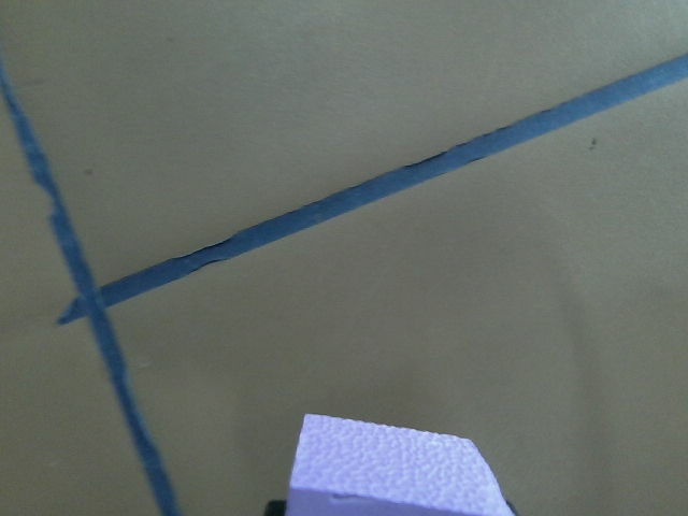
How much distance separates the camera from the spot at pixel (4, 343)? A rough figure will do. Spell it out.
Nine inches

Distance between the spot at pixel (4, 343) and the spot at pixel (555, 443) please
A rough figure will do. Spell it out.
Ten inches

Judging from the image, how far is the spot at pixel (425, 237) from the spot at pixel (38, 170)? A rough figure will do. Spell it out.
Seven inches

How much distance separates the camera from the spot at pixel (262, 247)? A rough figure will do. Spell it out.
Nine inches

